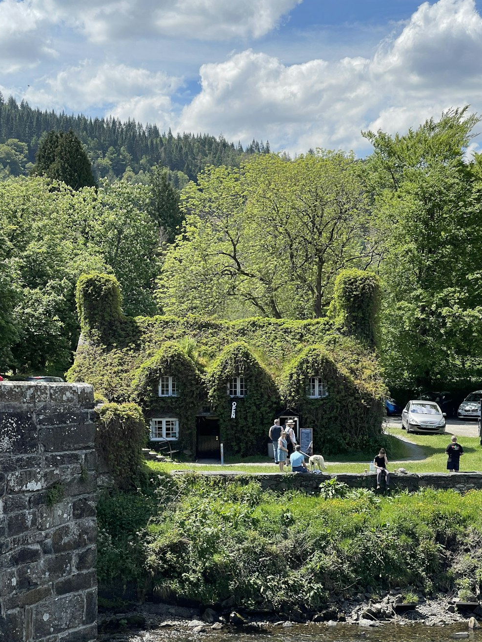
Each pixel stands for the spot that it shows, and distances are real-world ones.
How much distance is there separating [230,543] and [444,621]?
18.1ft

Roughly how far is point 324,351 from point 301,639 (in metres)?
11.9

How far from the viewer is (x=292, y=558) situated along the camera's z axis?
18.0 m

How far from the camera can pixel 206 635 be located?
1602 cm

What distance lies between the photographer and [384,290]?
36911 mm

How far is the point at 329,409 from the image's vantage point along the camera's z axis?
25533 millimetres

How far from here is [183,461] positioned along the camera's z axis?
80.4 feet

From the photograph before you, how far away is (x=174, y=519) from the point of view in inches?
724

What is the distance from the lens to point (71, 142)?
6015cm

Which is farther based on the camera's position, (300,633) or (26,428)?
(300,633)

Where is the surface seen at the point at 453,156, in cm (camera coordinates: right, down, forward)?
(1226, -952, 4082)

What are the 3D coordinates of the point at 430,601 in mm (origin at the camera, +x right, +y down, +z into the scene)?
(4828, 7176, 18066)

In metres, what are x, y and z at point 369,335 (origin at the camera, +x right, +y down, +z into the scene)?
(5.14, 0.58, 28.28)

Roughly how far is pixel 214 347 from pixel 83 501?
1977cm

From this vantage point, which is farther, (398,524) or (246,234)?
(246,234)

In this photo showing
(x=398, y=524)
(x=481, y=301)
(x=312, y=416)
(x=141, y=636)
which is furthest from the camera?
(x=481, y=301)

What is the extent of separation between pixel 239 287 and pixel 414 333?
9.33 m

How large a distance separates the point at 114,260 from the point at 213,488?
938 inches

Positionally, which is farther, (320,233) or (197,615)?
(320,233)

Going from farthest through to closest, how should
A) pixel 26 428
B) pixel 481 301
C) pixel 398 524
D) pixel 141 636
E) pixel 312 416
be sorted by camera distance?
pixel 481 301, pixel 312 416, pixel 398 524, pixel 141 636, pixel 26 428

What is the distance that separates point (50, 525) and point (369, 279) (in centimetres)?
2276

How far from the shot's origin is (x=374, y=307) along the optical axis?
28.6 m

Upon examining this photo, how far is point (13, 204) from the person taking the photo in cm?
3812
